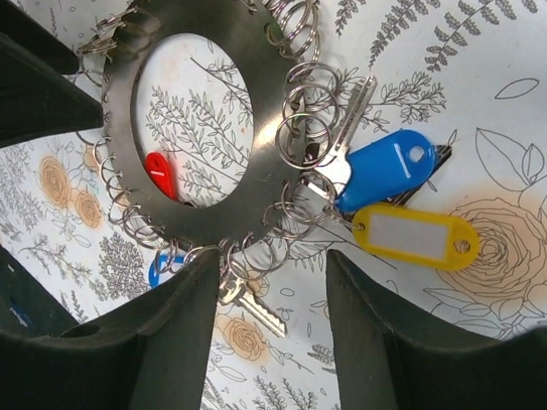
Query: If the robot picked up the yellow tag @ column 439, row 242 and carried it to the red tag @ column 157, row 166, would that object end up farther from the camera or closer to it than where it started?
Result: farther
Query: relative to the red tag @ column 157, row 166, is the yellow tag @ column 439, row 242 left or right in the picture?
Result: right
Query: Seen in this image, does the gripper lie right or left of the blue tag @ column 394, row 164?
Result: left
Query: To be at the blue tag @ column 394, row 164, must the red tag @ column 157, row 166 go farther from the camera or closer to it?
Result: closer
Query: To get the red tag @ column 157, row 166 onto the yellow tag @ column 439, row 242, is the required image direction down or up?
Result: down
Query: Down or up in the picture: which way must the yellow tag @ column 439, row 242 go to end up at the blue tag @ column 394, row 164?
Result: up
